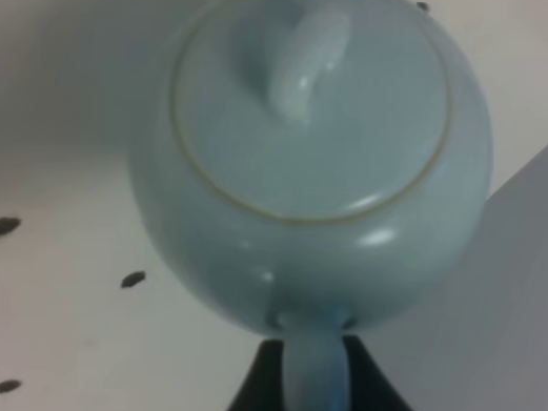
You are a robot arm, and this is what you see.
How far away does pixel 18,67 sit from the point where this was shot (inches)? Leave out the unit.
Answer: 7.6
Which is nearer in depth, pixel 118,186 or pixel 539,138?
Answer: pixel 118,186
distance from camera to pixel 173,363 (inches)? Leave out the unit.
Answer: 13.8
